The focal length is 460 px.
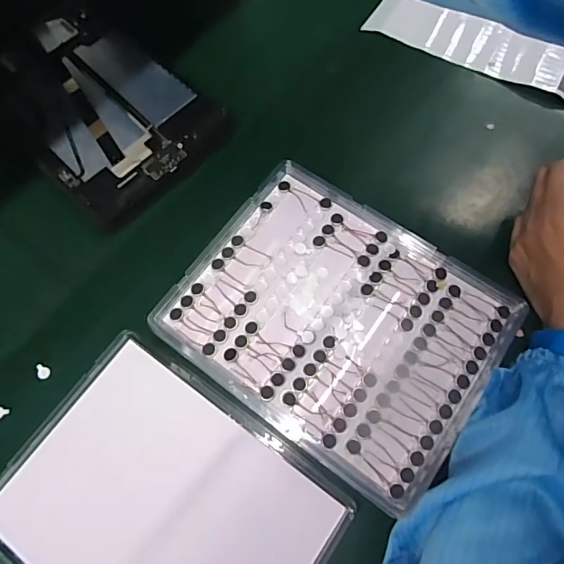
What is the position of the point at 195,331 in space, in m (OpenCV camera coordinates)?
(-0.062, 0.035, 0.331)

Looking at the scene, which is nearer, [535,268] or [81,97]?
[535,268]

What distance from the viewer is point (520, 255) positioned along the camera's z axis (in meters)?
0.362

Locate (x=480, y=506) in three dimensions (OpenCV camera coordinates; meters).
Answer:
(0.113, 0.128, 0.263)

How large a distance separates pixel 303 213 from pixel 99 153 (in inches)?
7.71

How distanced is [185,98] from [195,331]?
9.17 inches

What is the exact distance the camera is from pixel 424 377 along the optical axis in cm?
31.4

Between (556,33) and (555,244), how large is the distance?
0.452ft

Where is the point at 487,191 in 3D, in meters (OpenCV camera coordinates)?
(0.186, -0.082, 0.417)

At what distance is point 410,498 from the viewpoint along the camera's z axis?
291 millimetres

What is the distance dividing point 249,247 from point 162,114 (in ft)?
0.554

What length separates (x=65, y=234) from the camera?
1.293 ft

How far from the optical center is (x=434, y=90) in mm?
452

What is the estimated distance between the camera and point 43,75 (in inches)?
17.55

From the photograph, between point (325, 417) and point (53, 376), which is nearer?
point (325, 417)

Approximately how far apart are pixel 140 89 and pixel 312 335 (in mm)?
290

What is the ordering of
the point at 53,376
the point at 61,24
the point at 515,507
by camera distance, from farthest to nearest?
the point at 61,24 → the point at 53,376 → the point at 515,507

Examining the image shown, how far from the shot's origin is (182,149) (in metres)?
0.410

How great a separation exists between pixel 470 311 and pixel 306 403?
0.134m

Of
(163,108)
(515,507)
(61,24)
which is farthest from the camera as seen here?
(61,24)

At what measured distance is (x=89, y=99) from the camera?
1.429 feet

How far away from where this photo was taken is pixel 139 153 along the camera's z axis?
41.2 centimetres
